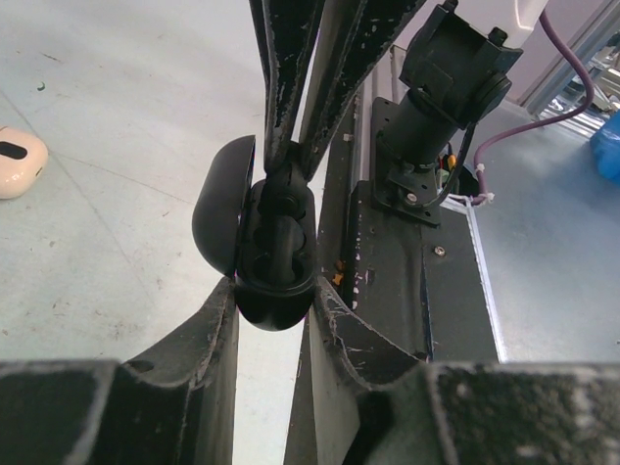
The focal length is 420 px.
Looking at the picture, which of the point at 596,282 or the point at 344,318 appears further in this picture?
the point at 596,282

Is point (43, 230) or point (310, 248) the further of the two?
point (43, 230)

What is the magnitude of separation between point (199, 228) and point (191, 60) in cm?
38.6

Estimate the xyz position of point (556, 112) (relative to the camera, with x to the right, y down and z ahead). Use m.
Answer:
(0.422, -0.207, 0.742)

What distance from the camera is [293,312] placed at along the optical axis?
0.119 meters

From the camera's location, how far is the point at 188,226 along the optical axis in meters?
0.296

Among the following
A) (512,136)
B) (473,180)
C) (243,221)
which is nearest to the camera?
(243,221)

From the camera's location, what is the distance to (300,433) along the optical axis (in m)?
0.234

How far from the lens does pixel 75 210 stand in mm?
269

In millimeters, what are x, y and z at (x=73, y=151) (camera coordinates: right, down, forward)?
(-175, -60, 301)

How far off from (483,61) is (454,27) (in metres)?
0.036

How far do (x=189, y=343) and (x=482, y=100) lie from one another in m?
0.340

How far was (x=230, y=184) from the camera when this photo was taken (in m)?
0.124

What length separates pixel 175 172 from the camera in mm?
325

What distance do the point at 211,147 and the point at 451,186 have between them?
9.40 inches

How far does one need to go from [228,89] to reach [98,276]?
0.257 metres

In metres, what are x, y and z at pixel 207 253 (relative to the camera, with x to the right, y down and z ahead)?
(-0.028, 0.006, 0.112)

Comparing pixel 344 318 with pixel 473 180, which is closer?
pixel 344 318

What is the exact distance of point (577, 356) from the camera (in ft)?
1.177

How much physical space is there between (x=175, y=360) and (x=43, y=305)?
19.2 cm

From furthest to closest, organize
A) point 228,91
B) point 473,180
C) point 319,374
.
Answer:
point 473,180 > point 228,91 > point 319,374

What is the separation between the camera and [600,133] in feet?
2.265

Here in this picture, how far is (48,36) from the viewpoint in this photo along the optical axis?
1.230 feet
